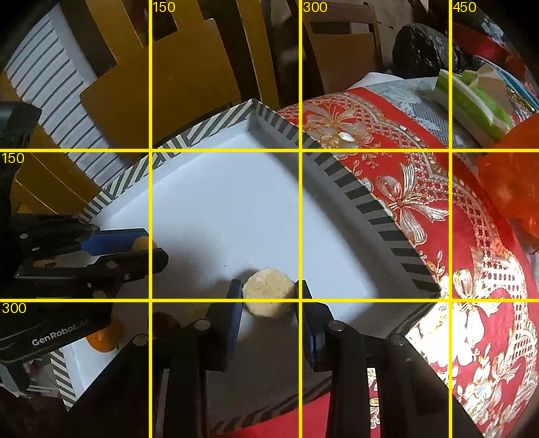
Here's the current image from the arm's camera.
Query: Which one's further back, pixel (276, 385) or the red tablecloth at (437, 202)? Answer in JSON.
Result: {"result": "red tablecloth at (437, 202)"}
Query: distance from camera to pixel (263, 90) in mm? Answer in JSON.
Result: {"result_mm": 585}
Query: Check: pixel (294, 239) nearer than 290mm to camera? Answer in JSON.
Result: {"result": true}
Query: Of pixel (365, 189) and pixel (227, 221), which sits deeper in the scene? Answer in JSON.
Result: {"result": "pixel (227, 221)"}
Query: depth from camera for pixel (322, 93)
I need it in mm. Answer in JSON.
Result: {"result_mm": 539}
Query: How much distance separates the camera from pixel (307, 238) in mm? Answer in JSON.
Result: {"result_mm": 144}
